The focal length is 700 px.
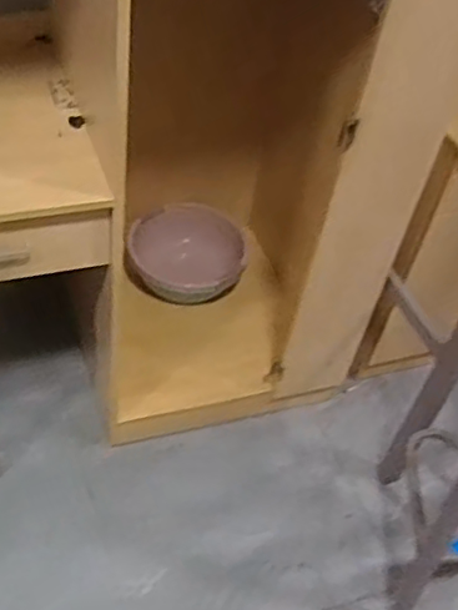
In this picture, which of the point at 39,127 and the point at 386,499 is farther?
the point at 386,499

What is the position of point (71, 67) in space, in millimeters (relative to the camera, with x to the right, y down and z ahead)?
(-293, -441, 1267)

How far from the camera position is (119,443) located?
1505 millimetres

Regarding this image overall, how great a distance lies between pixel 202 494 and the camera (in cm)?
151.2

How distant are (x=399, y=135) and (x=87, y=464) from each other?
0.89 m

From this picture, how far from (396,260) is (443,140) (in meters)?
0.26

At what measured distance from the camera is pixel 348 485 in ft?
5.26

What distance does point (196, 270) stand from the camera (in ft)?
5.75

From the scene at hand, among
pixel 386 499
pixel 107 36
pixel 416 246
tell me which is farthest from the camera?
pixel 386 499

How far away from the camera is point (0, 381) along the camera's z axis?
139.0 cm

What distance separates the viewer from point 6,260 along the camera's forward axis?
1.11 m

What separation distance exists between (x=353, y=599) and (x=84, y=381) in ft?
2.35

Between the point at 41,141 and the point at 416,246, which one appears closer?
the point at 41,141

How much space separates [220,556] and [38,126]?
0.93 m

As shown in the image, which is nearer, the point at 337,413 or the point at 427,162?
the point at 427,162

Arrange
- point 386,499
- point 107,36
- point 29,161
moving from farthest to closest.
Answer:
point 386,499, point 29,161, point 107,36

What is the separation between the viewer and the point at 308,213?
1.80 metres

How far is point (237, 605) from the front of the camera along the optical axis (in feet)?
4.60

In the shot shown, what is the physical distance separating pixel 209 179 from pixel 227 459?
849 millimetres

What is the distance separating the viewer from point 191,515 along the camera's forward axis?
1.48 m

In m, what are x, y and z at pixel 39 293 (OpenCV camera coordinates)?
(-0.398, -0.024, 1.432)

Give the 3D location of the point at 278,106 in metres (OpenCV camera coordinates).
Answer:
(0.120, -0.488, 1.724)

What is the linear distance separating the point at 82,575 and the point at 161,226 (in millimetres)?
844
